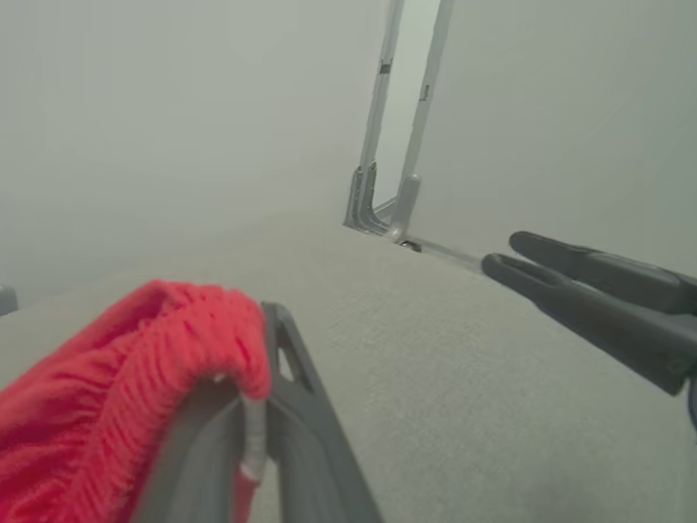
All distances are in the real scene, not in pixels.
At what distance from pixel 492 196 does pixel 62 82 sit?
911 mm

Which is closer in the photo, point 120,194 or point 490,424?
point 490,424

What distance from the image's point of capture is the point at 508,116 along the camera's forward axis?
111.0cm

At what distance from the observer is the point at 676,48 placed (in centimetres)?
92.1

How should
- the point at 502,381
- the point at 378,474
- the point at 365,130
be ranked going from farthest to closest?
the point at 365,130 → the point at 502,381 → the point at 378,474

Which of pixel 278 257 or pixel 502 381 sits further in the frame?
pixel 278 257

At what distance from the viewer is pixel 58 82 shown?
595mm

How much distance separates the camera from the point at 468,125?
3.823ft

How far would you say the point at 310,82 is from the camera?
104.7 cm

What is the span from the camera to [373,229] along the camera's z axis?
141.9 cm

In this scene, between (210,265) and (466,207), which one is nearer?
(210,265)

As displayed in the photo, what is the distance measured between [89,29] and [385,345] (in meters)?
0.564

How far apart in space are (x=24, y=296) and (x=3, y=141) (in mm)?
233

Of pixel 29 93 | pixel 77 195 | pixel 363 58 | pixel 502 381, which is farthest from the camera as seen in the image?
pixel 363 58

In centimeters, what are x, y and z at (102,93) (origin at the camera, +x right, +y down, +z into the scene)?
(-34.6, -24.0, 65.4)

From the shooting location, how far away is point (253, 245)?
22.35 inches

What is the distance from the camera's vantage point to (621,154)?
1.016m

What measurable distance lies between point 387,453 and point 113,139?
616 millimetres

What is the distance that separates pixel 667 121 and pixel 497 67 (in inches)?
12.80

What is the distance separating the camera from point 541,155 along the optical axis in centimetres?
109.8

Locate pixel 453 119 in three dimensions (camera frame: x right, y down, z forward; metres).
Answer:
(0.233, -0.320, 1.179)

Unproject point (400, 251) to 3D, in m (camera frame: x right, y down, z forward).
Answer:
(0.061, -0.012, 0.623)

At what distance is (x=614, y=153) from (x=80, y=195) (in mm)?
966
